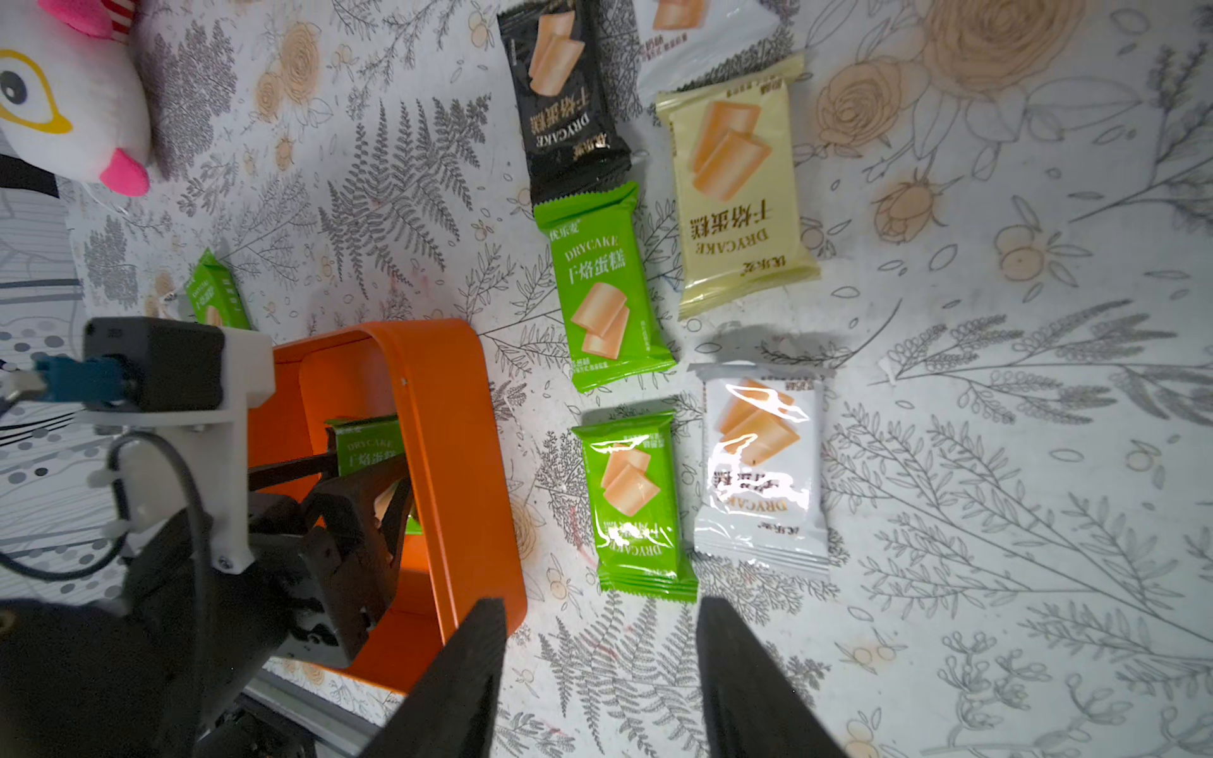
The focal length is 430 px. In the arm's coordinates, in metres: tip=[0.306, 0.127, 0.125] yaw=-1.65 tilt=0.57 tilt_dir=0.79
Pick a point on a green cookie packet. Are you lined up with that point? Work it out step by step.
Green cookie packet: at (364, 446)
Where the gripper would land: (702, 483)
Error right in the image ≈ -0.198 m
Error up in the image ≈ -0.006 m (measured parallel to the ground, though from here the point appears above the landing spot)
Image right, in the arm's axes = (cos(yaw), sin(yaw)) = (cos(-1.65), sin(-1.65)) = (-0.079, -0.997)
Image up, in the arm's axes = (-sin(yaw), cos(yaw)) = (0.997, -0.079)
Move = error right · image right + error up · image up = -0.198 · (-0.079, -0.997) + (-0.006) · (0.997, -0.079) = (0.010, 0.198) m
New position = tip + move = (0.306, 0.127) + (0.010, 0.198) = (0.316, 0.325) m
Distance to move = √(0.010² + 0.198²) = 0.198 m
Lined up (within 0.02 m)? 0.198 ≥ 0.02, so no
